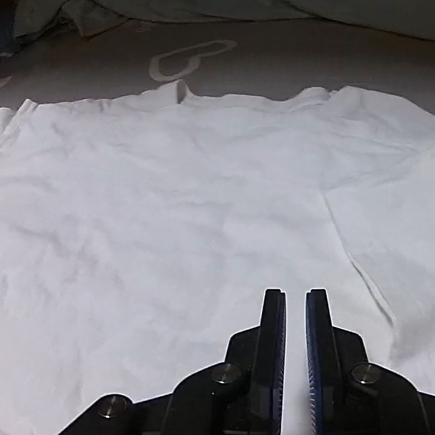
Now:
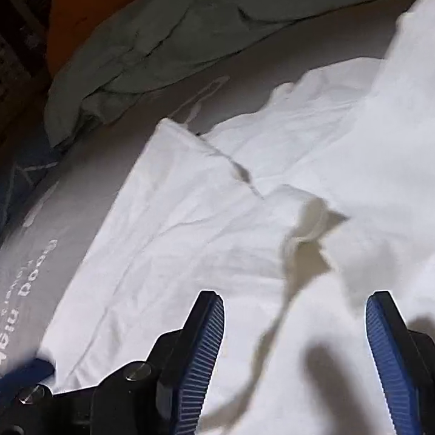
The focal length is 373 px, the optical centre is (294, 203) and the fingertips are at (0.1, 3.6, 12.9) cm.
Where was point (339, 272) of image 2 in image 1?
[395, 324]
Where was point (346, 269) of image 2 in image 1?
[403, 324]
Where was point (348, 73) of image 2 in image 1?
[389, 109]
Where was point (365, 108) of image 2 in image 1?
[421, 163]
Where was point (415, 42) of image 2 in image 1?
out of view
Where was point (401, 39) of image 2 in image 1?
out of view
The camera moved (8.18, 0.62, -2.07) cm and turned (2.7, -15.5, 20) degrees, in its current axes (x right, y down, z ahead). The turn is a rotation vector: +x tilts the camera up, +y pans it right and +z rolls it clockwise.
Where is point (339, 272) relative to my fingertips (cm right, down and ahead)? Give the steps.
Same point in image 1: (395, 324)
Lens distortion: significant, but it mostly cancels in the depth
Corrected for the turn = (395, 324) rotated by (-2.7, 15.5, -20) degrees = (562, 294)
Shift in x = 562 - 339 = 223 px
Pixels from centre = 562 - 294 = 268 px
Depth = (focal length · move right - pixels from centre · move ahead) / shift = (373 · 8.18 - 268 · (-2.07)) / 223 = (3051.14 - (-554.76)) / 223 = 3605.9 / 223 = 16.2 cm
Right of the camera = (x - centre x) · depth / focal length = (339 - 294) · 16.2 / 373 = 2.0 cm
Down from the camera = (y - centre y) · depth / focal length = (272 - 203) · 16.2 / 373 = 3.0 cm
Offset = (right, down, depth) - fingertips = (2.0, 3.0, 16.2) - (0.1, 3.6, 12.9) = (1.9, -0.6, 3.3) cm
Is that point where the fingertips would close? no
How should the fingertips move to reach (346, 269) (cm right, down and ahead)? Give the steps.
Same point in image 1: (403, 324)
Lens distortion: significant, but it mostly cancels in the depth
Corrected for the turn = (403, 324) rotated by (-2.7, 15.5, -20) degrees = (573, 291)
Shift in x = 573 - 346 = 227 px
Pixels from centre = 573 - 294 = 279 px
Depth = (focal length · move right - pixels from centre · move ahead) / shift = (373 · 8.18 - 279 · (-2.07)) / 227 = (3051.14 - (-577.53)) / 227 = 3628.67 / 227 = 16.0 cm
Right of the camera = (x - centre x) · depth / focal length = (346 - 294) · 16.0 / 373 = 2.2 cm
Down from the camera = (y - centre y) · depth / focal length = (269 - 203) · 16.0 / 373 = 2.8 cm
Offset = (right, down, depth) - fingertips = (2.2, 2.8, 16.0) - (0.1, 3.6, 12.9) = (2.1, -0.8, 3.1) cm
Is that point where the fingertips would close? no
